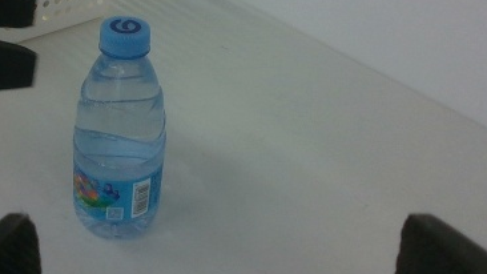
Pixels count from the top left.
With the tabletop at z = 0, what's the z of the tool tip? 25.1 centimetres
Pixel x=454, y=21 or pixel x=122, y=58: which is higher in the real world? pixel x=122, y=58
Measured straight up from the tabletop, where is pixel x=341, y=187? 0.0 centimetres
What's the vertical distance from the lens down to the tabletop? 34.1 centimetres
